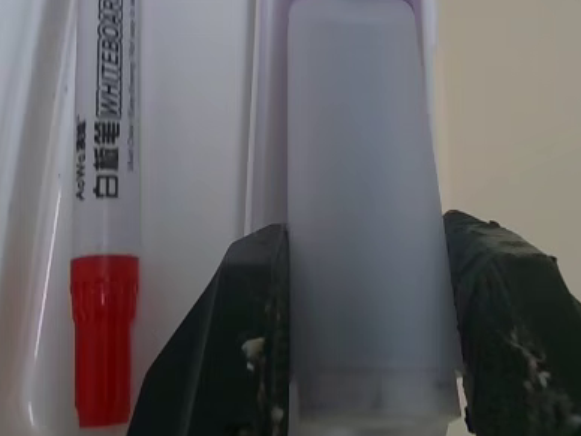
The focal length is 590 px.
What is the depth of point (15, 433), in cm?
11.6
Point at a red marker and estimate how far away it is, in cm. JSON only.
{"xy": [104, 268], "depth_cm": 11.7}
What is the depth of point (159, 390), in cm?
6.3
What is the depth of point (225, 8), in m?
0.144
